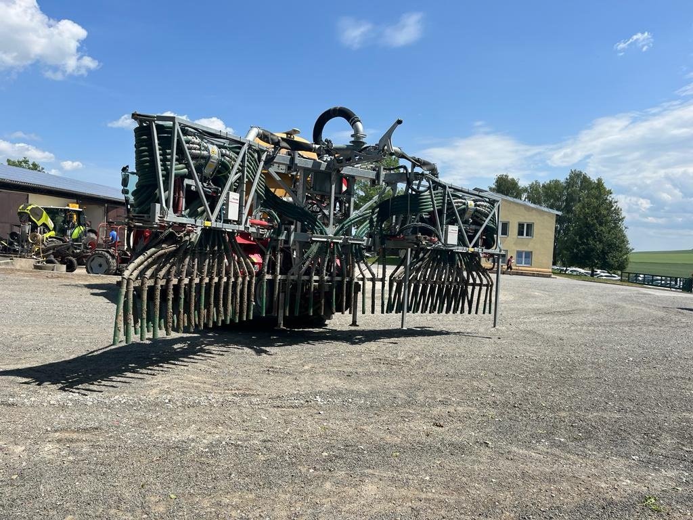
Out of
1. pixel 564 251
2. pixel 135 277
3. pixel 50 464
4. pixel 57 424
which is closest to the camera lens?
pixel 50 464

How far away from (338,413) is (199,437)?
1.41 meters

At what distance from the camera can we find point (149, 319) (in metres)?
6.09

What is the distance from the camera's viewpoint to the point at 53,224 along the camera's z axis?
2319 cm

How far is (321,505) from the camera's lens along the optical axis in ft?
11.5

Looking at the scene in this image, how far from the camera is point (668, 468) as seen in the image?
4426 millimetres

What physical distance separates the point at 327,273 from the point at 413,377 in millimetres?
2671

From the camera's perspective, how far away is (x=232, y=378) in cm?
643

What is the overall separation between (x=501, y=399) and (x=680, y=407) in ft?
6.67

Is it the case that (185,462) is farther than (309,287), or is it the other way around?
(309,287)

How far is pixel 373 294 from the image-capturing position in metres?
9.37

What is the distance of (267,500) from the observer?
3.52 m

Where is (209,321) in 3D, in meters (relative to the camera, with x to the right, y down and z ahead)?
(-1.65, 0.74, 6.63)

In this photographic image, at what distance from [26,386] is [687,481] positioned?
238 inches

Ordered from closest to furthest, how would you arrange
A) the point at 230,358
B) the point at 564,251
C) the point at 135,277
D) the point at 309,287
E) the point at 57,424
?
1. the point at 57,424
2. the point at 135,277
3. the point at 230,358
4. the point at 309,287
5. the point at 564,251

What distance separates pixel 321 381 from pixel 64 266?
676 inches

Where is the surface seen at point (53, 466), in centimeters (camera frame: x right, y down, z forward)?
(-206, 145, 388)

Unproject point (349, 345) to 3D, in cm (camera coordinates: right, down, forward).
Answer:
(5, 136, 879)

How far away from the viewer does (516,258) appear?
143 feet

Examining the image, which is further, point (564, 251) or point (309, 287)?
point (564, 251)

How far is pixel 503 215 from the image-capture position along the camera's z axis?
4375cm

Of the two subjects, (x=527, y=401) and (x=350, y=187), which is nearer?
(x=527, y=401)

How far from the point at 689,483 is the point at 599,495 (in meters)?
0.83
